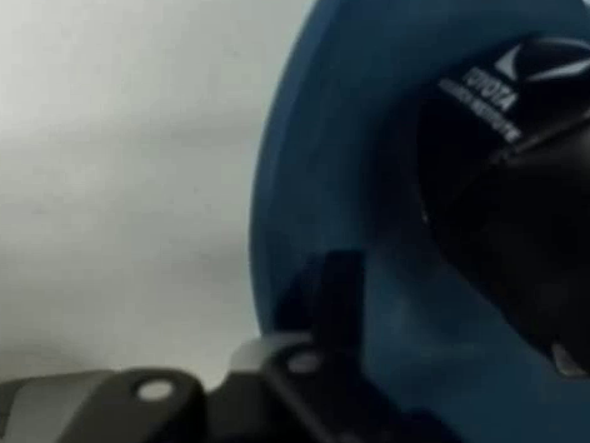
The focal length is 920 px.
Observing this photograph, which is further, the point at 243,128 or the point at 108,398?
the point at 243,128

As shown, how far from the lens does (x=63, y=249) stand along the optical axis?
0.22 metres

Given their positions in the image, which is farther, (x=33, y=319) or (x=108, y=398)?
(x=33, y=319)

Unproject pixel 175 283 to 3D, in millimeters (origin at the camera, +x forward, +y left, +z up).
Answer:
(225, 28, -15)

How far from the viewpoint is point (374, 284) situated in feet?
0.65

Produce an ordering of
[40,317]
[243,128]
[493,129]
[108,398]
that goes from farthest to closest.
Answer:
[40,317] → [243,128] → [493,129] → [108,398]

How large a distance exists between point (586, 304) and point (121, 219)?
10.5 cm

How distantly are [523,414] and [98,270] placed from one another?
104 mm

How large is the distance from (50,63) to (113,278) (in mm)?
55

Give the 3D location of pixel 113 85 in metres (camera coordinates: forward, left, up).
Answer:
(0.197, 0.038, 0.029)

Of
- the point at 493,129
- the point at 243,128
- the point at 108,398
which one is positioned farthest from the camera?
the point at 243,128

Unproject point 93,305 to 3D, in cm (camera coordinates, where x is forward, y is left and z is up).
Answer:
(22.8, 4.8, -2.0)

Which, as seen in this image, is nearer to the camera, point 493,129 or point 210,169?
point 493,129

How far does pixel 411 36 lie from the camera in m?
0.18

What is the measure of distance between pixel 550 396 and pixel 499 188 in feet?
0.23

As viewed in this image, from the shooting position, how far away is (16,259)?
0.718ft

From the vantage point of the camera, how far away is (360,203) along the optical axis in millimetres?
191

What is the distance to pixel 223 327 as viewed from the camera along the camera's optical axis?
23.3 centimetres

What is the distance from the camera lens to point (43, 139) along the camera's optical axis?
203 mm

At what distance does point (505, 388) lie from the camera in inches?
8.22

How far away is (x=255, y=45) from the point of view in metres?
0.19

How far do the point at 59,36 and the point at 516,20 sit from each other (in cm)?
9.3

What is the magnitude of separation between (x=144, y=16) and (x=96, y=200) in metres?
0.04
